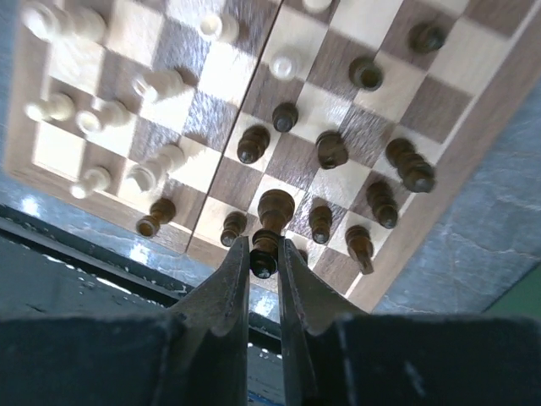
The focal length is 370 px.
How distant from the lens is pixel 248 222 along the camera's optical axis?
0.820ft

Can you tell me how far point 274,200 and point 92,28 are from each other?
0.470ft

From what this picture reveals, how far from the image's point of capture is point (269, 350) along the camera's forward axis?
0.328m

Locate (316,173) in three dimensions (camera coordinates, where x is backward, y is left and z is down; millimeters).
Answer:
(-231, -29, -18)

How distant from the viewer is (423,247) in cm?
27.0

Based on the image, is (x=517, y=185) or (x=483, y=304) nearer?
(x=517, y=185)

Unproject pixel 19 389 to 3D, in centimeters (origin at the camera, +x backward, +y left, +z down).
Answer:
(-3.0, 2.1, 1.6)

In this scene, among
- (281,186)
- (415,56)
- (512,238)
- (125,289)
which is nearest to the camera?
(415,56)

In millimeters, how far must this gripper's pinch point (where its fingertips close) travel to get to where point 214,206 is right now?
106

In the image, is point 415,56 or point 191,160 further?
point 191,160

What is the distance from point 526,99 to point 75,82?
27.9 centimetres

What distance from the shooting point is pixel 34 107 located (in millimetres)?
207

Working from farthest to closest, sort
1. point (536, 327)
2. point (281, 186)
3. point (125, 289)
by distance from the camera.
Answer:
point (125, 289) > point (281, 186) > point (536, 327)

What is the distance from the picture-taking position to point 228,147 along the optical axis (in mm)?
230

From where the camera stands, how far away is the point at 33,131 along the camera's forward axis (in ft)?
0.796

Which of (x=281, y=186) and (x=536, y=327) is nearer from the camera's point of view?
(x=536, y=327)

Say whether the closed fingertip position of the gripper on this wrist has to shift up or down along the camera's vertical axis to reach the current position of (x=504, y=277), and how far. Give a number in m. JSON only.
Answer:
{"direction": "down", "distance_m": 0.038}

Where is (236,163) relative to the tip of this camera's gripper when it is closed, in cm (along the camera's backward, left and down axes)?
(-8.5, 2.0, -4.3)

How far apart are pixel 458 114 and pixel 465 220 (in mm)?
86

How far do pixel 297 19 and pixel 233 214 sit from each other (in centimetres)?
12.4

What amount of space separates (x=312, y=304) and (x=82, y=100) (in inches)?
8.47

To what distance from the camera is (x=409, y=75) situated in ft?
0.662

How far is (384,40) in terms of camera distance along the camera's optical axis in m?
0.196

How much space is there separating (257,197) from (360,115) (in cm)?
8.3

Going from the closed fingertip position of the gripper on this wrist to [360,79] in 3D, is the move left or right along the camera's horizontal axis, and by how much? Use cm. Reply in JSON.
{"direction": "right", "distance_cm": 4.6}

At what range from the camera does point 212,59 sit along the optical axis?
0.211 metres

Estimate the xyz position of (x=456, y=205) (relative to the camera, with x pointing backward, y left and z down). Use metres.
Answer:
(-0.255, -0.131, 0.002)
